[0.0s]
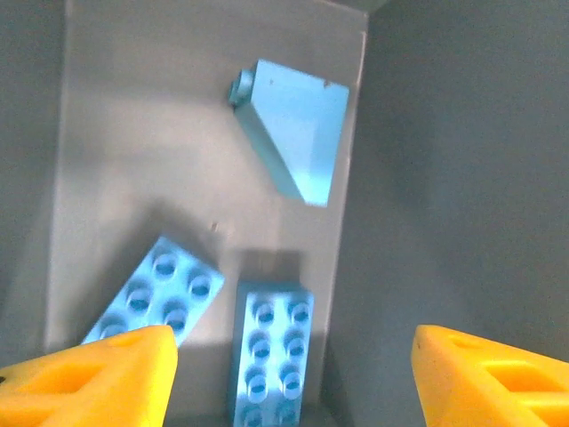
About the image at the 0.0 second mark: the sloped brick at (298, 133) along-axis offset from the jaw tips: 6.5 cm
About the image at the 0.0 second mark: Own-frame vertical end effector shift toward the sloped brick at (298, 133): Up
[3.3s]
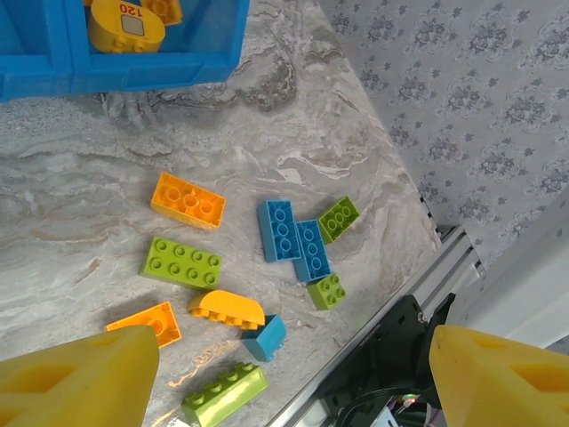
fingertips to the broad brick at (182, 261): 22.6 cm
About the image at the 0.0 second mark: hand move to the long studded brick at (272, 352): 0.9 cm left, 4.9 cm down, 4.3 cm forward
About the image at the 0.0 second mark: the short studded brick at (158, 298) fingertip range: 6.7 cm
